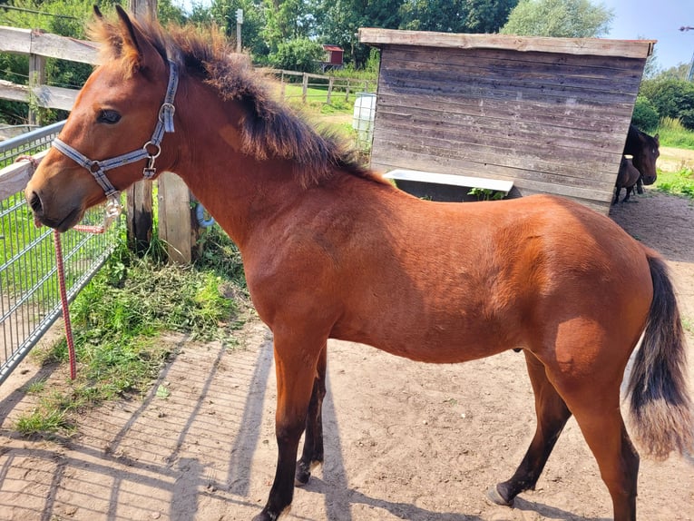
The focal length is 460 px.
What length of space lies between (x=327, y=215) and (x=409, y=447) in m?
1.88

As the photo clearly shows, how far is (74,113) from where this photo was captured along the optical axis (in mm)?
2026

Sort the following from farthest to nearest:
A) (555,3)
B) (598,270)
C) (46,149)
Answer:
(555,3) → (46,149) → (598,270)

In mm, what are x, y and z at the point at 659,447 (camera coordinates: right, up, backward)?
(1517, -911, -2251)

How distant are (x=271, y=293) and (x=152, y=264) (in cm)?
324

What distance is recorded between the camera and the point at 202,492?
2.68 meters

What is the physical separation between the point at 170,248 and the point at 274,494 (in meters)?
3.26

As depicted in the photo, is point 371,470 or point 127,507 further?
point 371,470

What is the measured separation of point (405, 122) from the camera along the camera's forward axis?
9.19 meters

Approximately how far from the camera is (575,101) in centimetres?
787

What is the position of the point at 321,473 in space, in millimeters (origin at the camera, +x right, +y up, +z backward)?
(-162, -1356, -2951)

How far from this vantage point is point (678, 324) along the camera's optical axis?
2215mm

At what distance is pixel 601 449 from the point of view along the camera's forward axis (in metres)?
2.20

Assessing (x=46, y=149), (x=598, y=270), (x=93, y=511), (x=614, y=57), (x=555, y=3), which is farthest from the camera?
(x=555, y=3)

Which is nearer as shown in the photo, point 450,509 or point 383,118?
point 450,509

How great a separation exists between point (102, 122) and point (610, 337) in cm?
240

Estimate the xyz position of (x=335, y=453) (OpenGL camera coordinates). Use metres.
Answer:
(-0.08, -1.30, -3.11)

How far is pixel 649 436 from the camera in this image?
228 cm

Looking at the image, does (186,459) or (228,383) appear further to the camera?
(228,383)

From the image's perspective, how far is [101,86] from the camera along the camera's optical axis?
6.58ft

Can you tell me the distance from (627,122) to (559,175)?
130 centimetres

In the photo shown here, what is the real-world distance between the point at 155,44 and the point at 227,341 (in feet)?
9.30

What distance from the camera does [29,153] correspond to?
3426mm
